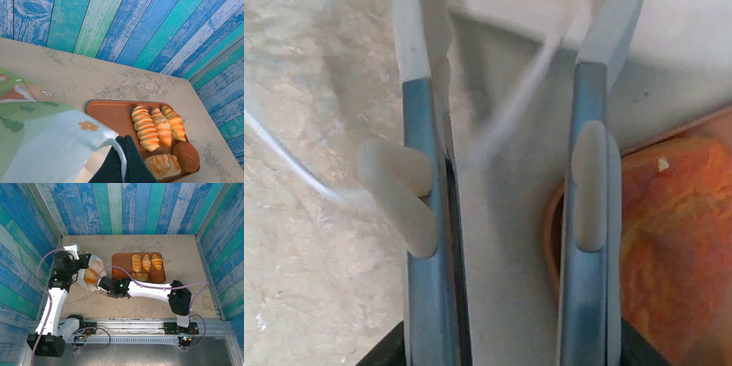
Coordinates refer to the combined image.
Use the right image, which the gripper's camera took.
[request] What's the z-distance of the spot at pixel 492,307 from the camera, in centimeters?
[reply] roughly 21.0 cm
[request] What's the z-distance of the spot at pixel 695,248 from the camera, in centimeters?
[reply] roughly 19.7 cm
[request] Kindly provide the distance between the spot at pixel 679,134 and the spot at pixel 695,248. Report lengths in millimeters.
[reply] roughly 77 mm
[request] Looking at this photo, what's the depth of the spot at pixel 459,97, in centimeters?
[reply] roughly 20.1 cm
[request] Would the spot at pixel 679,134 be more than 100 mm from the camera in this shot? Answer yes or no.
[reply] yes
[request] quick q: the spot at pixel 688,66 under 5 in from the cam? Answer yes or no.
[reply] no
